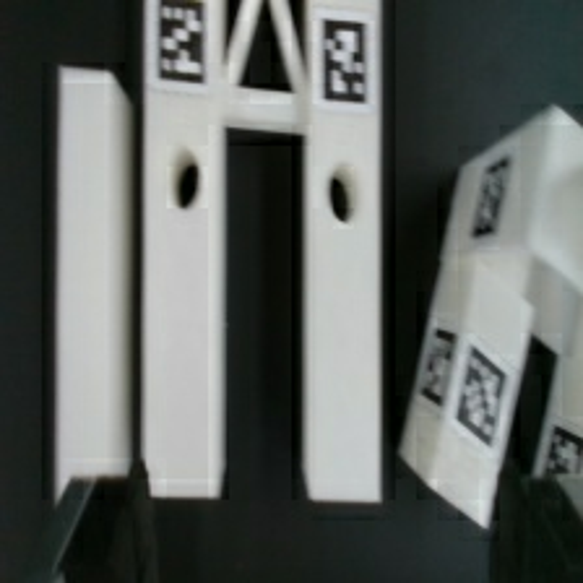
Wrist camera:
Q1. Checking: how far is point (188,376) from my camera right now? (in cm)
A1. 17.3cm.

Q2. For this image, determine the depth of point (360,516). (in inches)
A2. 8.3in.

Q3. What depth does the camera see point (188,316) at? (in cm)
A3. 17.3cm.

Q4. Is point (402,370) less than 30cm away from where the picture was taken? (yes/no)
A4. Yes.

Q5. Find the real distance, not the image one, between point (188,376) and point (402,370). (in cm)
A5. 10.7cm.

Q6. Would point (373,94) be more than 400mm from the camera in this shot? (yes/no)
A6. No.

